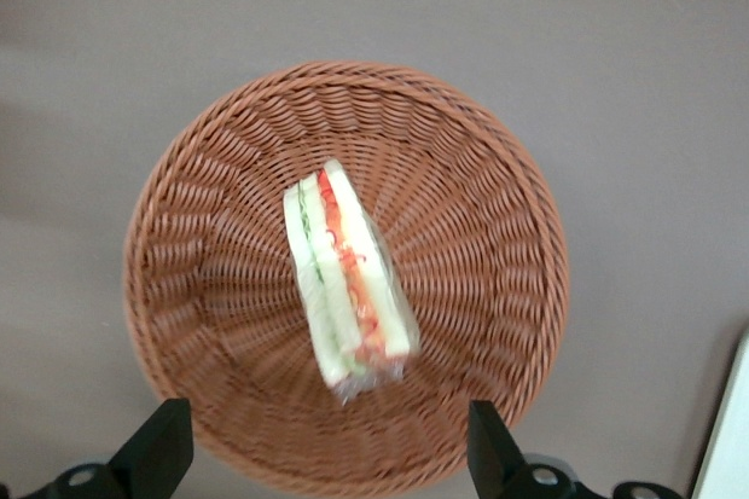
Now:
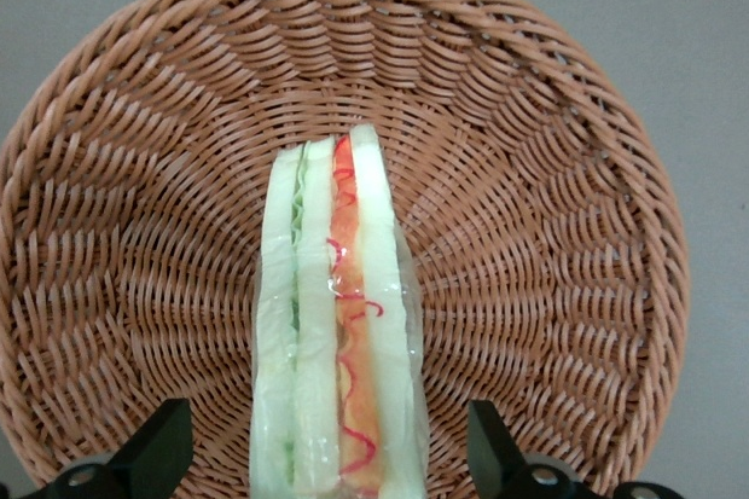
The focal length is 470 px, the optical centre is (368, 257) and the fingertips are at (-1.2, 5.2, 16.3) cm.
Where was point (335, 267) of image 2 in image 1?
[334, 244]
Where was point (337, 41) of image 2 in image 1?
[301, 116]
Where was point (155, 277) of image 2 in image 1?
[227, 293]
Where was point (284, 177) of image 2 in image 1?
[292, 204]
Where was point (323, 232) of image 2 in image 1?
[323, 227]
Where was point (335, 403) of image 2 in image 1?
[351, 308]
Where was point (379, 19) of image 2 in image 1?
[322, 98]
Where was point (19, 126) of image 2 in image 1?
[136, 216]
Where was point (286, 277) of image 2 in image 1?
[309, 257]
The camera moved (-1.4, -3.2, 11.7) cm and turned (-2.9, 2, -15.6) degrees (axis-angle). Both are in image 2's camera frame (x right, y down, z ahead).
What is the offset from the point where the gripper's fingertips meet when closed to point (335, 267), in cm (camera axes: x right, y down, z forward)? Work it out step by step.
Match in image 1: (334, 244)
Lens distortion: small
Without the rotation = (334, 244) rotated by (2.9, -2, 15.6) degrees = (326, 209)
Shift in y = 209 − 267 = -58 px
Pixels from centre = 209 − 257 = -48 px
Depth = (focal length × move down − pixels from centre × move ahead) ÷ shift = (470 × (-3.2) − (-48) × 11.7) ÷ (-58) = (-1504 − (-561.6)) ÷ (-58) = -942.4 ÷ (-58) = 16.2 cm
Right of the camera = (x − centre x) × depth ÷ focal length = (335 − 368) × 16.2 ÷ 470 = -1.1 cm
Down from the camera = (y − centre y) × depth ÷ focal length = (267 − 257) × 16.2 ÷ 470 = 0.3 cm
From the fingertips = (right, down, depth) − fingertips = (-1.1, 0.3, 16.2) − (-1.2, 5.2, 16.3) = (0.1, -4.9, -0.1) cm
Is that point where the fingertips would close? no
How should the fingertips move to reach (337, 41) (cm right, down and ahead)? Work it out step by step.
Match in image 1: (301, 116)
Lens distortion: small
Without the rotation = (301, 116) rotated by (2.9, -2, 15.6) degrees = (328, 74)
Shift in y = 74 − 41 = 33 px
Pixels from centre = 74 − 257 = -183 px
Depth = (focal length × move down − pixels from centre × move ahead) ÷ shift = (470 × (-3.2) − (-183) × 11.7) ÷ 33 = (-1504 − (-2141.1)) ÷ 33 = 637.1 ÷ 33 = 19.3 cm
Right of the camera = (x − centre x) × depth ÷ focal length = (337 − 368) × 19.3 ÷ 470 = -1.3 cm
Down from the camera = (y − centre y) × depth ÷ focal length = (41 − 257) × 19.3 ÷ 470 = -8.9 cm
From the fingertips = (right, down, depth) − fingertips = (-1.3, -8.9, 19.3) − (-1.2, 5.2, 16.3) = (-0.1, -14.1, 3.0) cm
Is that point where the fingertips would close? no
